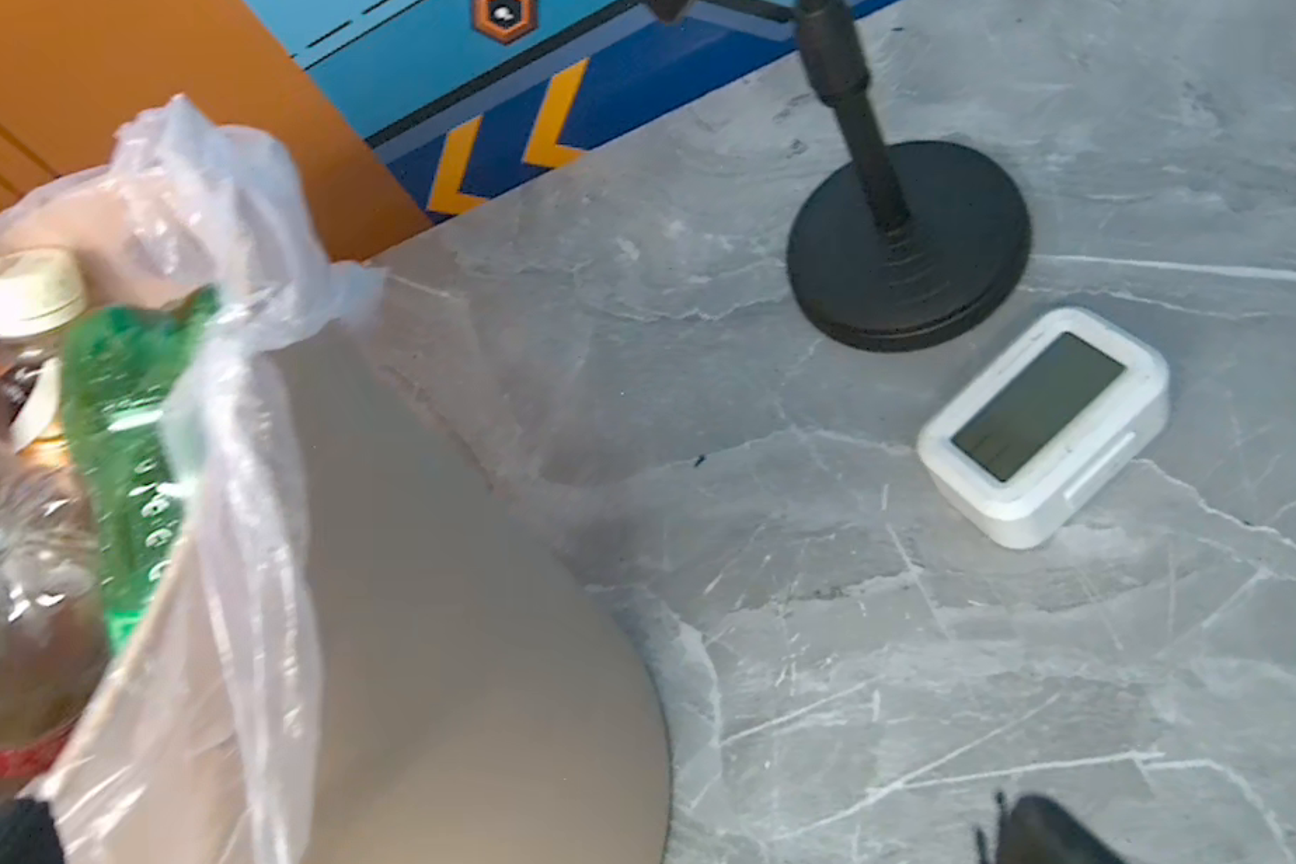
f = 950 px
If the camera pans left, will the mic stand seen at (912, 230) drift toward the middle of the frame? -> No.
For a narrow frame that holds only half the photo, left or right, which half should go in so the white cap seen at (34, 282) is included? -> Left.
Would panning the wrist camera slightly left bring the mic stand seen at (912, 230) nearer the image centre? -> No.
